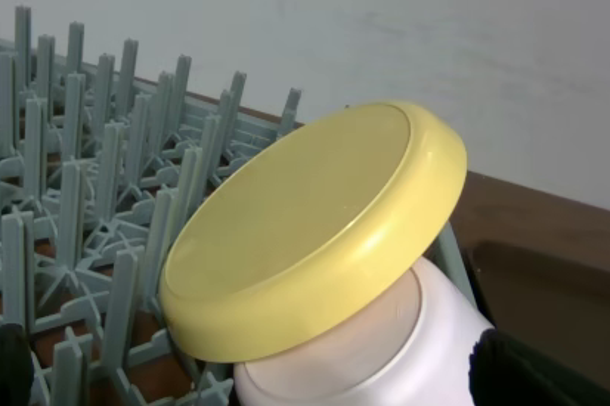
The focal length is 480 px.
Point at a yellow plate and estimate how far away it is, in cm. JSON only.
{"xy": [324, 219], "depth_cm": 20.3}
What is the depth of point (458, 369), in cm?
16.5
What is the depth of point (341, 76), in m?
0.582
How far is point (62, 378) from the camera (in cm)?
17.4
